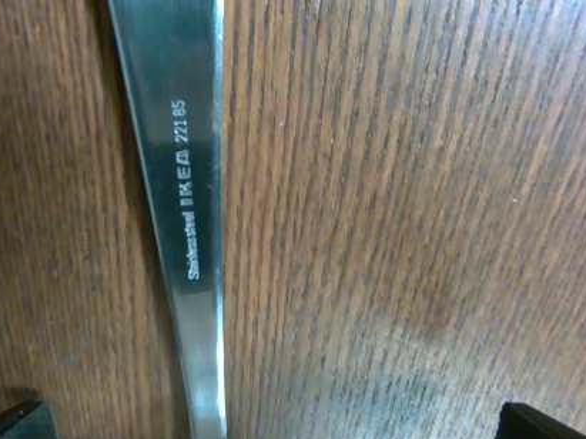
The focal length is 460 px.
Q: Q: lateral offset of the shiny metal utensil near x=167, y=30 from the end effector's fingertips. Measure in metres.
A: 0.015 metres to the left.
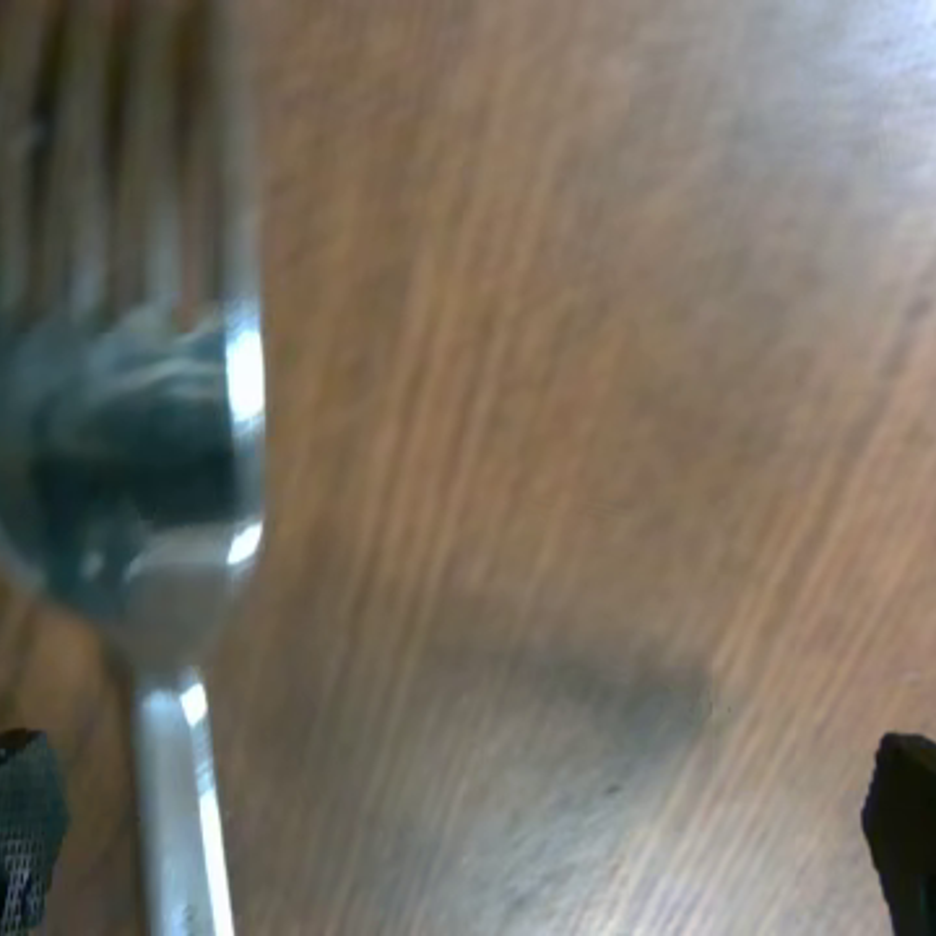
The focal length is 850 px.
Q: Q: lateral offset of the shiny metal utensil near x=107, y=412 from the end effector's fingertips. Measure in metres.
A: 0.036 metres to the left.
